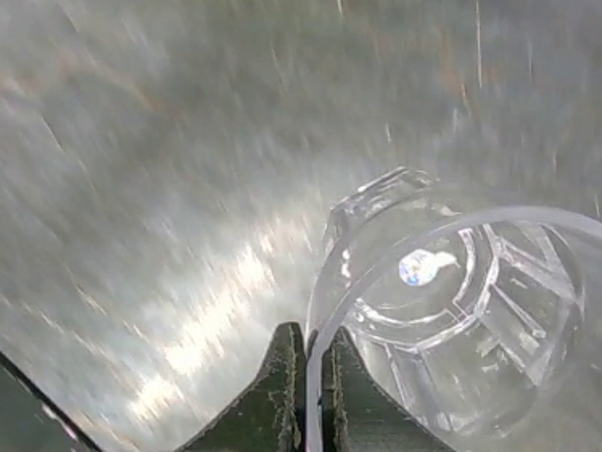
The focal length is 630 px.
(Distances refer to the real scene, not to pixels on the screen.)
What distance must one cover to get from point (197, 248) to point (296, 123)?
9.4cm

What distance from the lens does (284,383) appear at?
106mm

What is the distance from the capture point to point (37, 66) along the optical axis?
1.342ft

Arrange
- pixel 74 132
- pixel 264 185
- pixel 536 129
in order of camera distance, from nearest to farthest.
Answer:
pixel 536 129, pixel 264 185, pixel 74 132

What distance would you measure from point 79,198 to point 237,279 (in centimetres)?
11.3

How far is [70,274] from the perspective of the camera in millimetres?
390

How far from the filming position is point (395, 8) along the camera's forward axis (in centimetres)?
36.2

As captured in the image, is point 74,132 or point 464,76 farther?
point 74,132

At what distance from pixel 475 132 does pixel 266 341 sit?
0.166 meters

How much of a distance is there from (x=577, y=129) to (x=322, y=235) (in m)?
0.149

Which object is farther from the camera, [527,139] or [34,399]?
[34,399]

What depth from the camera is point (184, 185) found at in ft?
1.245

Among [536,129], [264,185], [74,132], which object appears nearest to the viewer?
[536,129]

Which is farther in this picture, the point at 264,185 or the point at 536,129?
the point at 264,185

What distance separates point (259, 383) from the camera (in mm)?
106

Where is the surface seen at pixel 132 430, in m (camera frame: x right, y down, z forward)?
(-0.100, 0.122, 0.372)

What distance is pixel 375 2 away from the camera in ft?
1.199

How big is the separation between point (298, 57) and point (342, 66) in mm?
27

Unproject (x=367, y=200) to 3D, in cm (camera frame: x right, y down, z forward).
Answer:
(3.8, -1.4, 35.4)

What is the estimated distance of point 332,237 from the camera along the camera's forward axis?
0.355 meters

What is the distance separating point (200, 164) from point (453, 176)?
147 millimetres

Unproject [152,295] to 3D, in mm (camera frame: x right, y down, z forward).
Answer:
(-89, 42, 377)

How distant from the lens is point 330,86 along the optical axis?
366 millimetres
